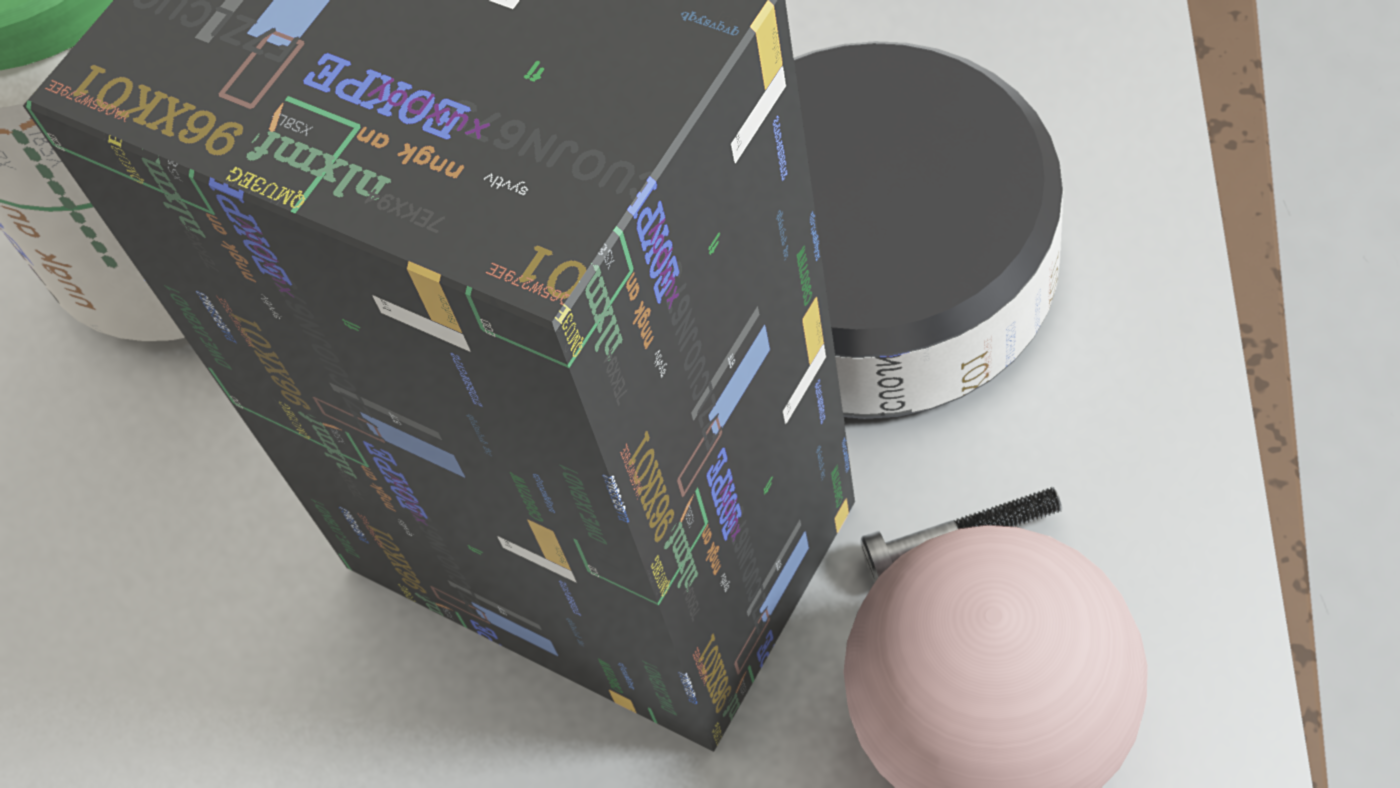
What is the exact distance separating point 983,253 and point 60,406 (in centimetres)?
22.3

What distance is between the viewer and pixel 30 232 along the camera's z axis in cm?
41.6

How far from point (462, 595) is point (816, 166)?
0.121 meters

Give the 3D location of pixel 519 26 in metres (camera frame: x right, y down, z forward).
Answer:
(-0.026, -0.053, 0.272)

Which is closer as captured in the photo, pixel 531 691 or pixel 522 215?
pixel 522 215

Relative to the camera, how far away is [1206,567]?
15.43 inches

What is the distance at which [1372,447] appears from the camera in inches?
57.93

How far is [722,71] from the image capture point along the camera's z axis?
26.3cm

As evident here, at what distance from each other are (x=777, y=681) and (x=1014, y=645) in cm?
7.5

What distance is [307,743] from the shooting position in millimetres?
399

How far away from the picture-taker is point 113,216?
0.982ft

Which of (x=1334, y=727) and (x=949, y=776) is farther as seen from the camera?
(x=1334, y=727)

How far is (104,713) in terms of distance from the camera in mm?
409

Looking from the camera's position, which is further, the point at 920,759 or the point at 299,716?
the point at 299,716

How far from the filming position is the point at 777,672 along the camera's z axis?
393mm

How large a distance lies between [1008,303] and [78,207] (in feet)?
0.655

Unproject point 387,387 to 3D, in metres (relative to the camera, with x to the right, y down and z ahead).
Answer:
(-0.050, -0.001, 0.300)
